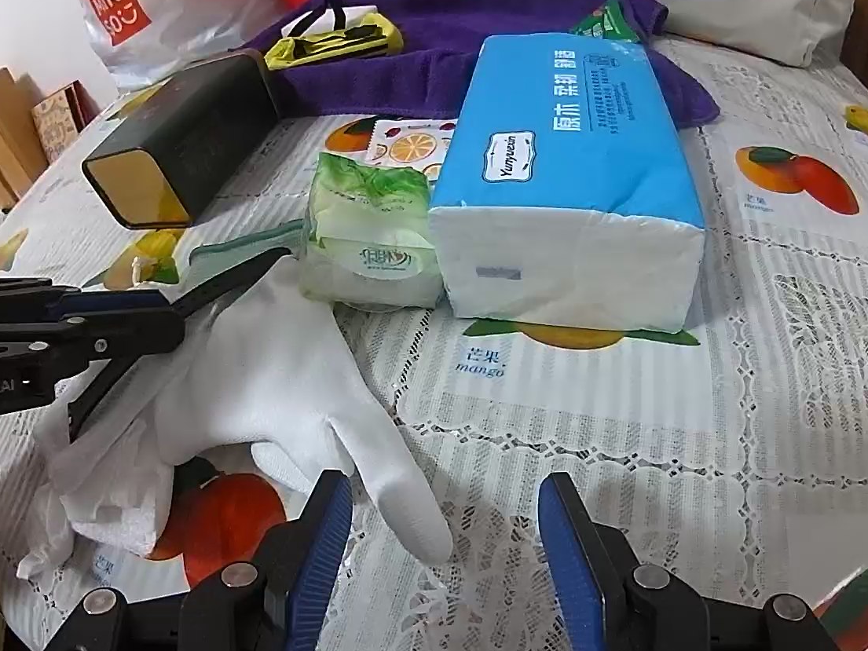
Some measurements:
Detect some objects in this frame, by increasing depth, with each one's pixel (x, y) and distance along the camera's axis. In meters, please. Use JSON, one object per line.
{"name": "blue tissue pack", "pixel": [564, 193], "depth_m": 0.135}
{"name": "green tissue pack", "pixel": [368, 246], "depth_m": 0.173}
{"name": "black box", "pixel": [162, 166], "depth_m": 0.216}
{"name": "yellow pouch", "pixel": [375, 34], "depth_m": 0.303}

